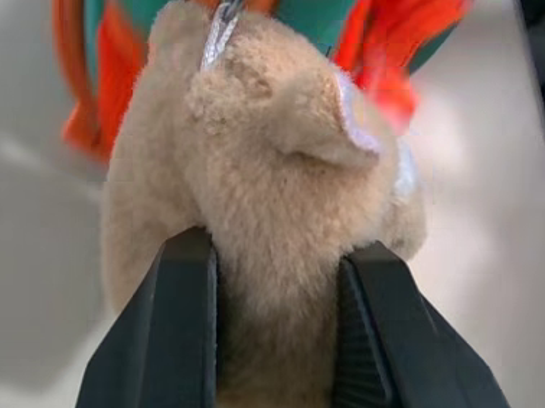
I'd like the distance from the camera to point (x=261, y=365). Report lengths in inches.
3.2 in

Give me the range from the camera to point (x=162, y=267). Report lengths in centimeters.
7.4 cm

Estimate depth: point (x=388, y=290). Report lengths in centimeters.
7.4 cm

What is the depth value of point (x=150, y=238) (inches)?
3.8 in

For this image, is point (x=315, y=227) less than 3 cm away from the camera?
nope

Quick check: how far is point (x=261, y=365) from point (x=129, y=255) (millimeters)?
35 mm

